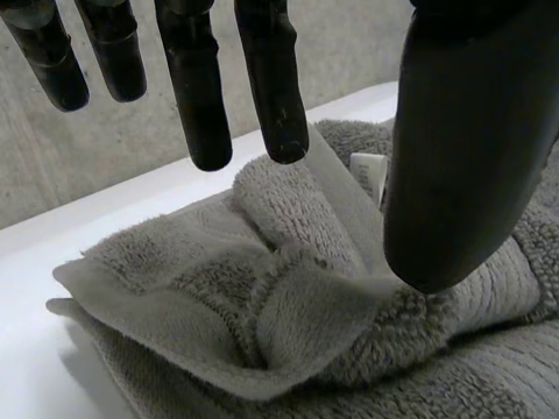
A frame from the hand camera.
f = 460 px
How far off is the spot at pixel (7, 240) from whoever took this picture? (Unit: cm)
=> 50.9 cm.
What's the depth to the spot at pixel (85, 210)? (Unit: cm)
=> 55.0 cm.
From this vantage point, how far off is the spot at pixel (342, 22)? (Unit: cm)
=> 86.3 cm.
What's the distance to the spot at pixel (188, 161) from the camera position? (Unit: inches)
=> 26.4 in.
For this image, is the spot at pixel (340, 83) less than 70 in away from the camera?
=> Yes.
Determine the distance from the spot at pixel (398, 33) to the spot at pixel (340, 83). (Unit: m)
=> 0.195 m.
